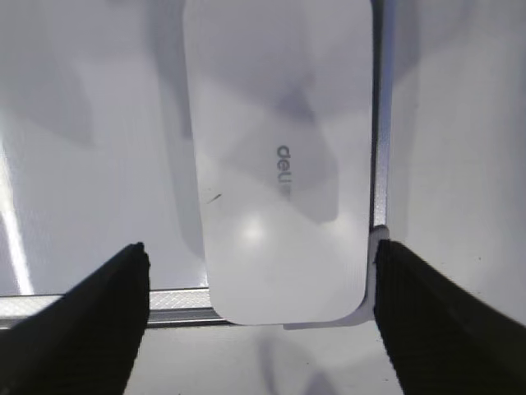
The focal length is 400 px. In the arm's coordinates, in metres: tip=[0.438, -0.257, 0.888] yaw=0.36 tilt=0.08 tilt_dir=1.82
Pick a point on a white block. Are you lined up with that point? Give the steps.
White block: at (279, 148)
Where the gripper would land: (258, 221)
Gap right in the image ≈ 0.007 m
Gap up in the image ≈ 0.028 m
Image right, in the arm's axes = (cos(yaw), sin(yaw)) = (cos(0.36), sin(0.36)) = (0.936, 0.352)
Image up, in the arm's axes = (-sin(yaw), cos(yaw)) = (-0.352, 0.936)
Move = gap right * image right + gap up * image up = 0.007 * (0.936, 0.352) + 0.028 * (-0.352, 0.936) = (-0.003, 0.029) m
New position = tip + move = (0.438, -0.257) + (-0.003, 0.029) = (0.435, -0.228) m
Length of the move = sqrt((-0.003)^2 + 0.029^2) = 0.029 m
Lined up (within 0.02 m)? 0.029 >= 0.02, so no
